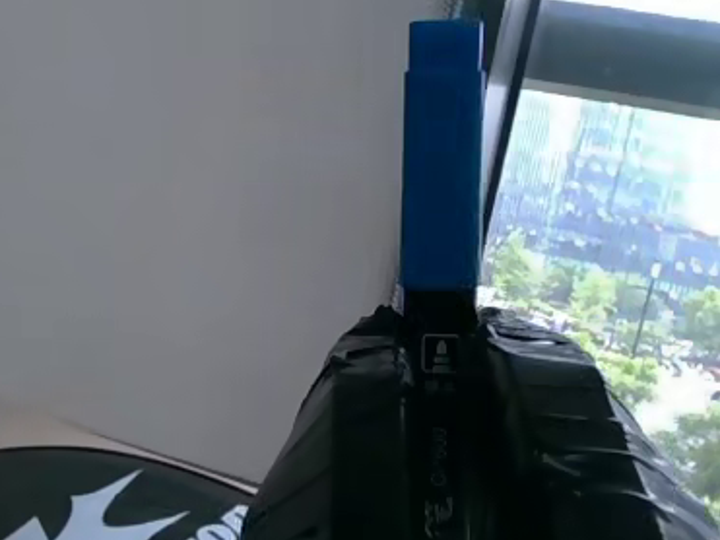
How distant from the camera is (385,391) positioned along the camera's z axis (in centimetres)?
7.3

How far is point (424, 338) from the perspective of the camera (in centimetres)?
9.2

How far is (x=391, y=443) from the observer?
0.065m

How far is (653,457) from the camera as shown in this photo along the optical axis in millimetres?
67

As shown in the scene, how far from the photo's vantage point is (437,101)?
9.3 cm

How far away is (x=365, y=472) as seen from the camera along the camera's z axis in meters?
0.062

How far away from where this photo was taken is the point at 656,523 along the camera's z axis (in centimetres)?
5.9

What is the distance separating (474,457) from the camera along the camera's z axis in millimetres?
85

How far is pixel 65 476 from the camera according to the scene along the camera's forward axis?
0.424 meters

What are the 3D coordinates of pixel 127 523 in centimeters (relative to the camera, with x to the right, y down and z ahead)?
(-12.0, 13.0, 39.2)
